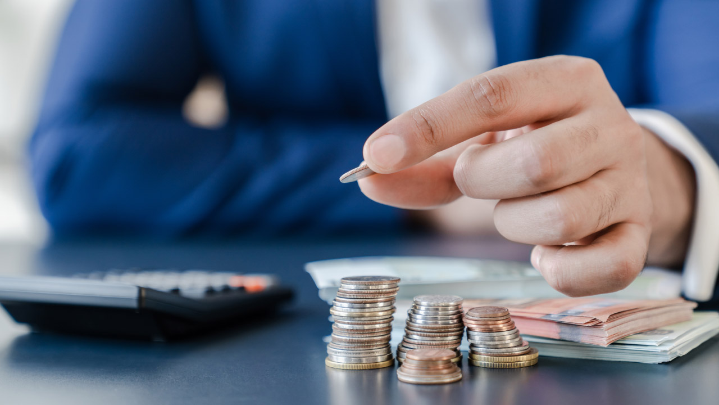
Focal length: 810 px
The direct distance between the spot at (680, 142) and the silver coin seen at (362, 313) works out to 249 mm.
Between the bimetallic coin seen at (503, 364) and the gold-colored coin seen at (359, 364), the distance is 54 mm.
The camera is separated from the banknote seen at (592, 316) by 316 mm.
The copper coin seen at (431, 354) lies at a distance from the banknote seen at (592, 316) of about 70 mm.
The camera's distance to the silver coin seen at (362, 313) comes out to 322 mm.
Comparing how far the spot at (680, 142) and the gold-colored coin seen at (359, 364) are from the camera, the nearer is the gold-colored coin seen at (359, 364).
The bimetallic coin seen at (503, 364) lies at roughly 304 mm from the camera.
